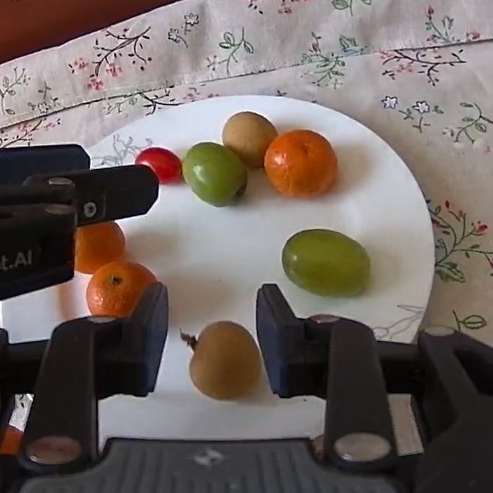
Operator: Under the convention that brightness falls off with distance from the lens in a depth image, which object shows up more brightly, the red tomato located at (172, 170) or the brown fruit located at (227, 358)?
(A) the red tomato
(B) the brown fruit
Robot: (B)
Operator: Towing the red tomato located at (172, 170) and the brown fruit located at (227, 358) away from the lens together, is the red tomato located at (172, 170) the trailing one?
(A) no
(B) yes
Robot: (A)
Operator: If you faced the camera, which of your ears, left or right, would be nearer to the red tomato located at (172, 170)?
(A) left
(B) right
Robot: (B)
